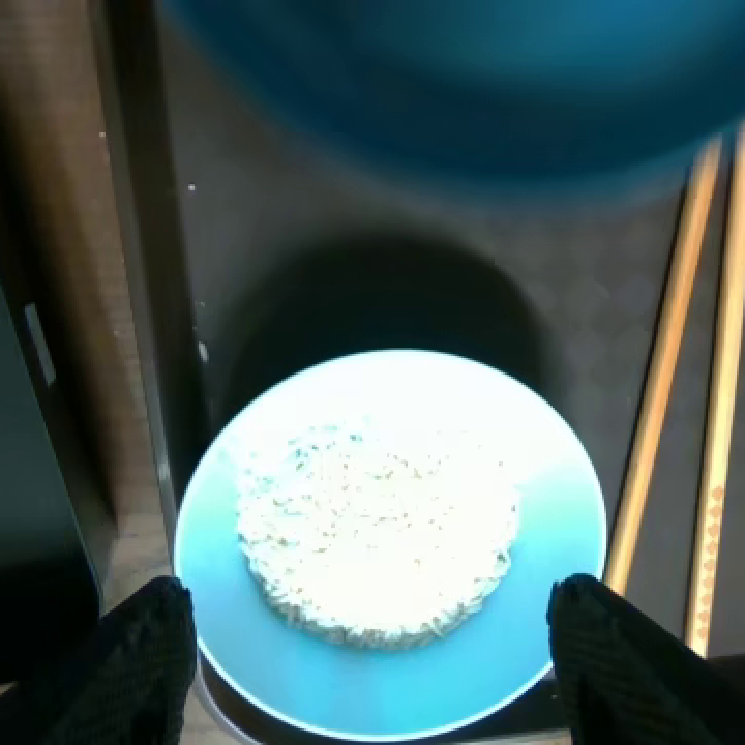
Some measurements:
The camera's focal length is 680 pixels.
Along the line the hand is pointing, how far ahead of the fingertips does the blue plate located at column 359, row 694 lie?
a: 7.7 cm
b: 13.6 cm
a
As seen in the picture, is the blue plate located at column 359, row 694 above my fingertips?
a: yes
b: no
b
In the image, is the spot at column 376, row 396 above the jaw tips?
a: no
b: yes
b
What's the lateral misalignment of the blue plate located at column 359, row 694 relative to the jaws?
Left: 0.2 cm
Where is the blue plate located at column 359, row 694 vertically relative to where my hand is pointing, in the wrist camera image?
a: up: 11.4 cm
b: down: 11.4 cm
b
